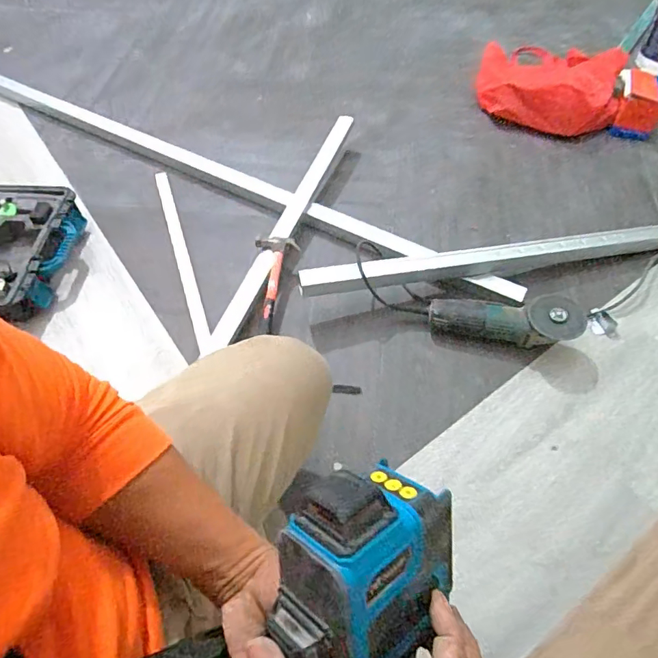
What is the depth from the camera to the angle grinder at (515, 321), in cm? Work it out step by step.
Opposite edges: (429, 325), (587, 319)
Actual span across the line of sight ~ 30.1 cm
Span in pixels = sqrt((587 - 429)**2 + (325 - 319)**2) = 158 px
Focal length ~ 480 px
Distance from the camera = focal length * actual span / span in pixels = 480 * 30.1 / 158 = 91.4 cm
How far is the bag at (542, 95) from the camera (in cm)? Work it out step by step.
Opposite edges: (475, 94), (619, 100)
Actual span across the line of sight ~ 39.8 cm
Span in pixels = sqrt((619 - 475)**2 + (100 - 94)**2) = 144 px
Distance from the camera = focal length * actual span / span in pixels = 480 * 39.8 / 144 = 132.7 cm
